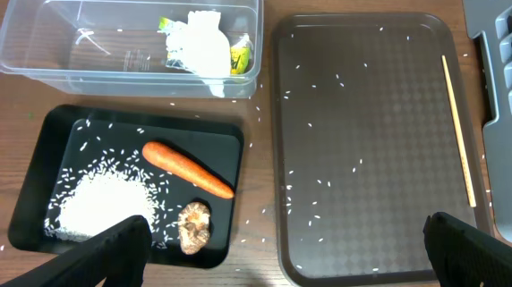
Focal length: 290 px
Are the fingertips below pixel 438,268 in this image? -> no
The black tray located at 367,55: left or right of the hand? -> right
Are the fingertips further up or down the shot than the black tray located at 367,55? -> down
